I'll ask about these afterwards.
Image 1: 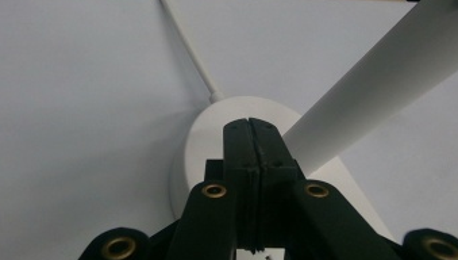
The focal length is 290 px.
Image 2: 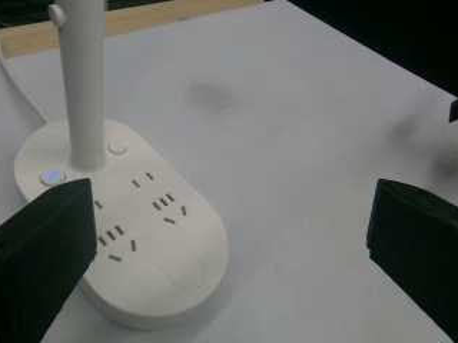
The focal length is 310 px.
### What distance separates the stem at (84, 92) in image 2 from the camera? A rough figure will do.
Maybe 168mm.

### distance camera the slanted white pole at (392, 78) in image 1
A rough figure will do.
Approximately 90mm.

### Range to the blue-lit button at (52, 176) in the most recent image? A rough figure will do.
That's 202mm.

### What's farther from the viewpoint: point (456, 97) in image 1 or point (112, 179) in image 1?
Probably point (456, 97) in image 1.

